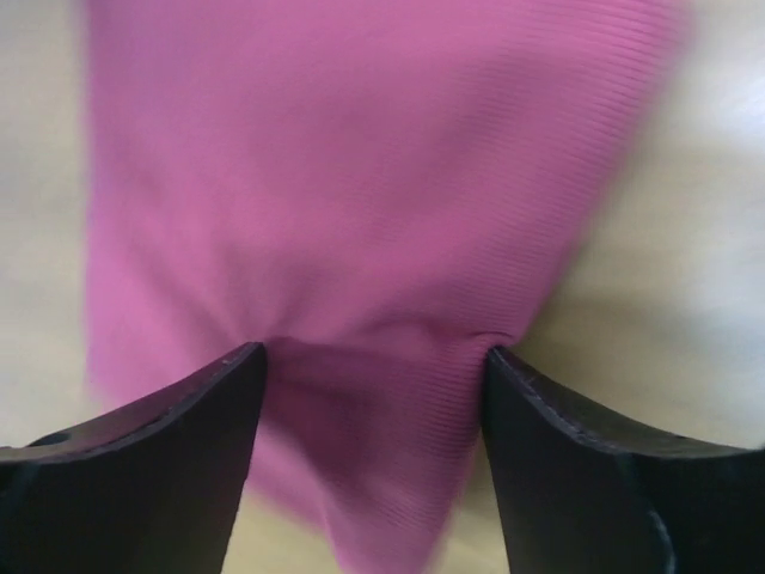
The approach-axis offset between the TCP and the ribbed cloth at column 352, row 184 is 4 centimeters.
